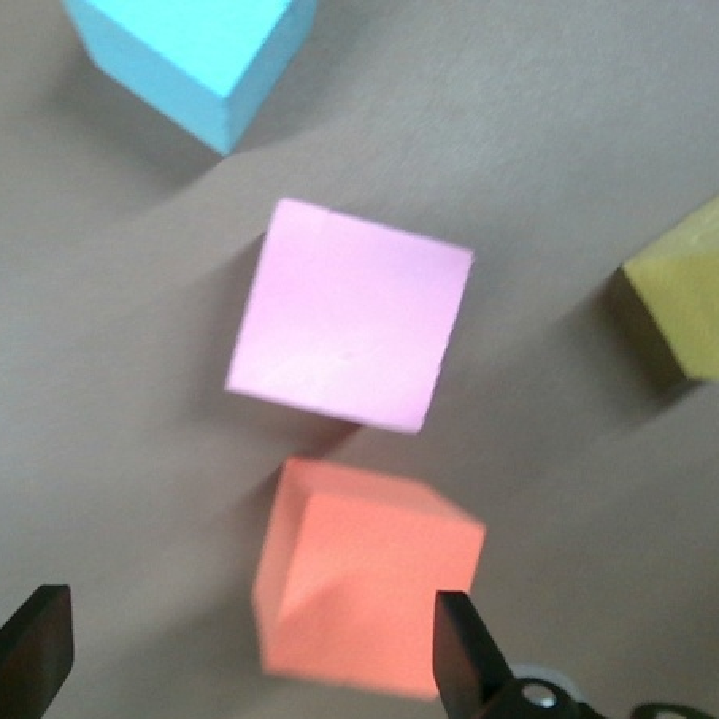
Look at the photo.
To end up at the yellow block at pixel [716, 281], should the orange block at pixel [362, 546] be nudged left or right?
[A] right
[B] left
[A] right
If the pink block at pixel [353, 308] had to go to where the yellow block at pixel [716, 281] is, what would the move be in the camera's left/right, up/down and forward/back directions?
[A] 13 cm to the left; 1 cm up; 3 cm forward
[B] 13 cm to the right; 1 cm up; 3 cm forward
[B] 13 cm to the right; 1 cm up; 3 cm forward
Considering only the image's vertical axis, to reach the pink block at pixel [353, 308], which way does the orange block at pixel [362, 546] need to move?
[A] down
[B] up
[B] up
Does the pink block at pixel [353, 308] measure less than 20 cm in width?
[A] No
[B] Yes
[B] Yes
